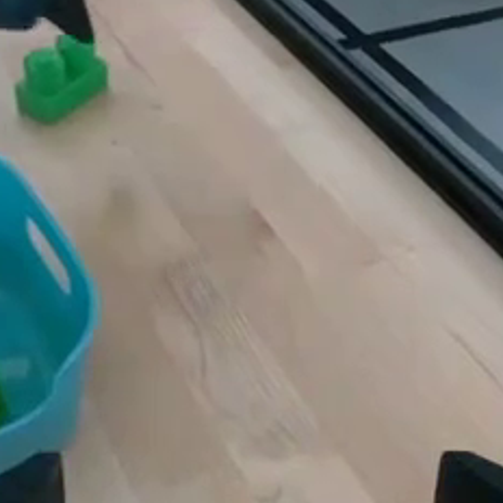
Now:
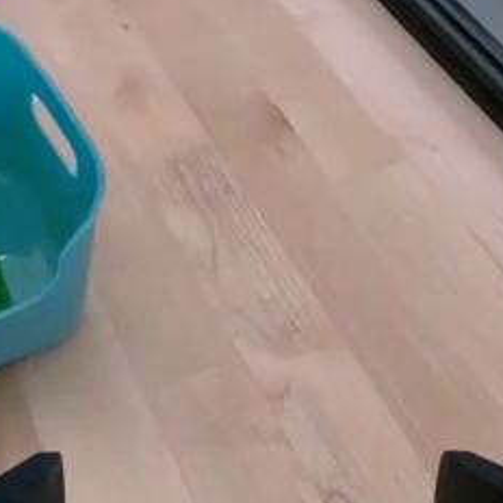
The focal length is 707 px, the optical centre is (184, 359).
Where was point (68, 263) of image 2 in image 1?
[64, 379]
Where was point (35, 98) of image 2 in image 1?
[30, 222]
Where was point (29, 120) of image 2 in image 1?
[24, 241]
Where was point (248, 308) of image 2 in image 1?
[238, 412]
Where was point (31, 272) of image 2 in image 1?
[27, 386]
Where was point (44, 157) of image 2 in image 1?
[39, 276]
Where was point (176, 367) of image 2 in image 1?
[170, 473]
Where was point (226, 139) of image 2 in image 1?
[212, 247]
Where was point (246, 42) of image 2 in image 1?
[228, 153]
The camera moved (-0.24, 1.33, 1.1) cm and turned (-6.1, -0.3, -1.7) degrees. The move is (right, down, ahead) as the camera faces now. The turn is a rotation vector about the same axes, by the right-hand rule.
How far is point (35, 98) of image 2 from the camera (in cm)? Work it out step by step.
Same point in image 1: (30, 222)
Lens distortion: small
With the camera's turn undone = (30, 222) rotated by (6.1, 0.3, 1.7) degrees = (35, 138)
Disparity in y = 138 - 98 = 40 px
Pixels from centre = 138 - 359 = -221 px
Depth = (focal length * move down - pixels from centre * move ahead) / disparity = (707 * 1.33 - (-221) * 1.1) / 40 = (940.31 - (-243.1)) / 40 = 1183.41 / 40 = 29.6 cm
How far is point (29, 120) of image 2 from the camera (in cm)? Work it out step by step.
Same point in image 1: (24, 241)
Lens distortion: small
With the camera's turn undone = (24, 241) rotated by (6.1, 0.3, 1.7) degrees = (29, 157)
Disparity in y = 157 - 120 = 37 px
Pixels from centre = 157 - 359 = -202 px
Depth = (focal length * move down - pixels from centre * move ahead) / disparity = (707 * 1.33 - (-202) * 1.1) / 37 = (940.31 - (-222.2)) / 37 = 1162.51 / 37 = 31.4 cm
